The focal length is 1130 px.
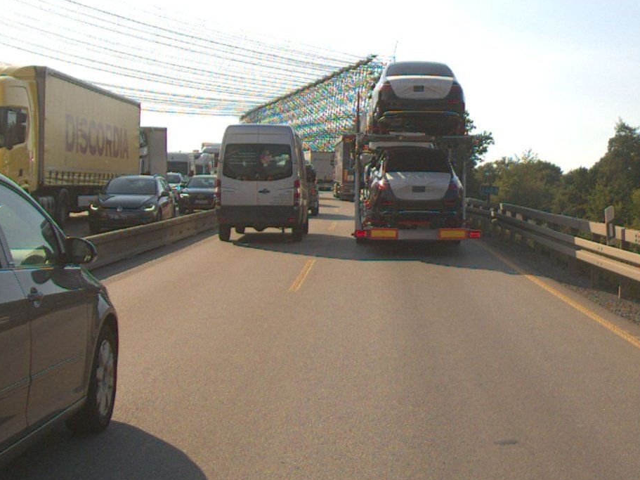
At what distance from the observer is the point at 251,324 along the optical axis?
1224cm

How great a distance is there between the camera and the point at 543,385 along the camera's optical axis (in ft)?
28.2

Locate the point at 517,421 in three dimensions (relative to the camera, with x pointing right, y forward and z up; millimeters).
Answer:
(1277, 7319, -1116)

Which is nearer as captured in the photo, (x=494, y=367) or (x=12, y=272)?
(x=12, y=272)

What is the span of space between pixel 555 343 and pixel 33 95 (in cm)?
2066

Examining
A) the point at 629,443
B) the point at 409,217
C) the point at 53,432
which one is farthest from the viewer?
the point at 409,217

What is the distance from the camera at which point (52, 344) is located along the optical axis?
5.92 metres

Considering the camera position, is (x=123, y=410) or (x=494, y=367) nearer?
(x=123, y=410)

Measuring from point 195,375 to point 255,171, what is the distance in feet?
55.7

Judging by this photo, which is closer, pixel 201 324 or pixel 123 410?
pixel 123 410

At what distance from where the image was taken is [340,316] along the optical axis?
1266 cm

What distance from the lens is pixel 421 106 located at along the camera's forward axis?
2164cm

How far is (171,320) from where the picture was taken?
1220 centimetres

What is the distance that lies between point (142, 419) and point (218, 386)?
3.95ft

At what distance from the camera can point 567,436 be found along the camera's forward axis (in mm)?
6956

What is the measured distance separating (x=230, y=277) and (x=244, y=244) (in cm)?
807

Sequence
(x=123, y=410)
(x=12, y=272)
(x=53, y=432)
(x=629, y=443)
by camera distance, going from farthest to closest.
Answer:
(x=123, y=410) > (x=629, y=443) > (x=53, y=432) > (x=12, y=272)

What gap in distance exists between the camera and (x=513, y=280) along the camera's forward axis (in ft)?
58.1

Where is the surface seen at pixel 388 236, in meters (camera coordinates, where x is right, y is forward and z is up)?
(1.33, 22.20, 0.06)

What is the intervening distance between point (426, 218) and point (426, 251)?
213 centimetres

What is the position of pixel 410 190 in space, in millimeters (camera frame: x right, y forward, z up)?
(1762, 21969, 911)

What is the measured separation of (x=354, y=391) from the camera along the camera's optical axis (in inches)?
330

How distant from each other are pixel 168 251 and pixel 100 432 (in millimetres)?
16734
